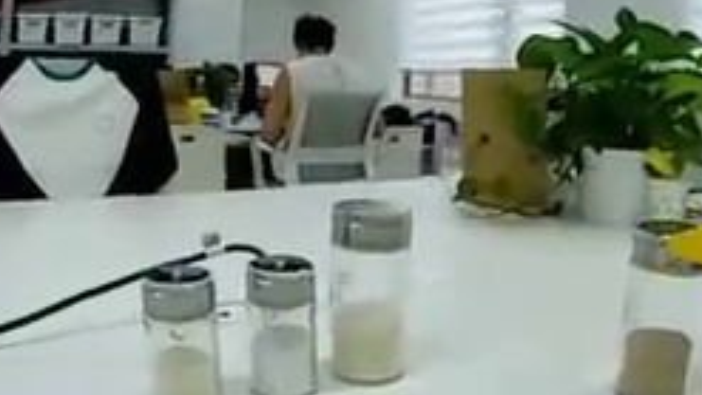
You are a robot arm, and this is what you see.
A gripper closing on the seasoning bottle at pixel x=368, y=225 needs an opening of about 0.049 m.
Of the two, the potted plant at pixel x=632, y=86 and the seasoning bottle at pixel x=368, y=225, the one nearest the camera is the seasoning bottle.
